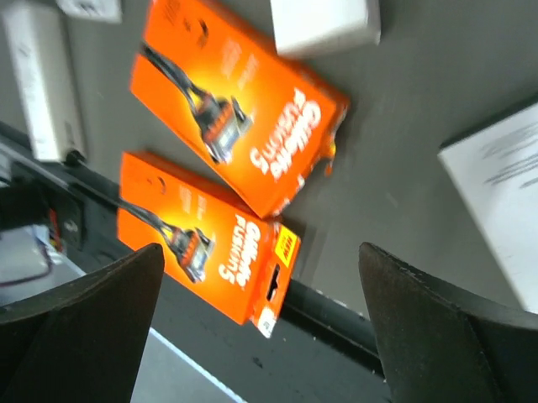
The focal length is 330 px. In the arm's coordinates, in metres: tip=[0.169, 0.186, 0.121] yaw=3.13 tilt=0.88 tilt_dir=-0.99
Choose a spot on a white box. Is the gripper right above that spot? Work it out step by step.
White box: at (36, 39)
Spot straight below the gripper: (343, 211)
Error right in the image ≈ -0.332 m
Error up in the image ≈ 0.155 m
Image right, in the arm's axes = (cos(yaw), sin(yaw)) = (cos(3.13), sin(3.13)) = (-1.000, 0.012)
Image up, in the arm's axes = (-sin(yaw), cos(yaw)) = (-0.012, -1.000)
Move = error right * image right + error up * image up = -0.332 * (-1.000, 0.012) + 0.155 * (-0.012, -1.000) = (0.330, -0.159) m
Goal = tip + move = (0.169, 0.186) + (0.330, -0.159) = (0.499, 0.027) m
Distance to move = sqrt(0.330^2 + (-0.159)^2) = 0.366 m
Lined up (within 0.02 m)? 0.366 >= 0.02, so no
